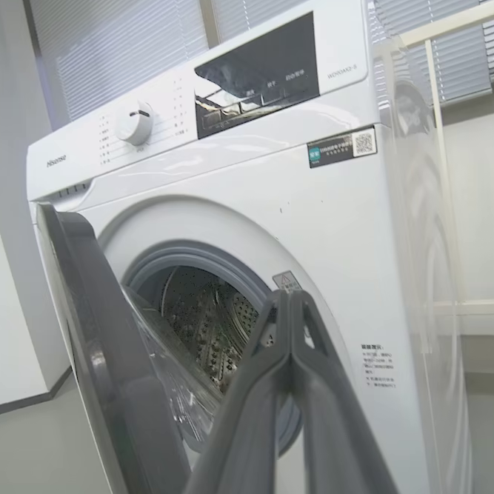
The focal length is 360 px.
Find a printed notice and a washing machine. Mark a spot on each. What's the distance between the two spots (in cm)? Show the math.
Printed notice: pixel (376, 358), depth ≈ 33.7 cm
Washing machine: pixel (238, 186), depth ≈ 38.1 cm
Offset across the image ≈ 21.4 cm
Depth offset = 38.1 − 33.7 = 4.4 cm
Distance = √(offset across the image² + depth offset²) = √(21.4² + 4.4²) = 21.8 cm
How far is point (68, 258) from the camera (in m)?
0.222
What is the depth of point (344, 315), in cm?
34.6
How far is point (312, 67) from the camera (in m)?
0.329
